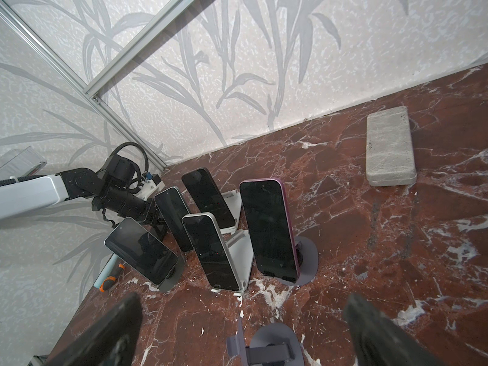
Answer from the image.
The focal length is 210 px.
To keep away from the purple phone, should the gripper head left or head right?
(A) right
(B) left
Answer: (B) left
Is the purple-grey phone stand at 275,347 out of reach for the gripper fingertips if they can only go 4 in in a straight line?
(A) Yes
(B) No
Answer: (A) Yes
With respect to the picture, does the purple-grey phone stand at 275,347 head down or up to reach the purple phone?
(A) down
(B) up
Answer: (B) up
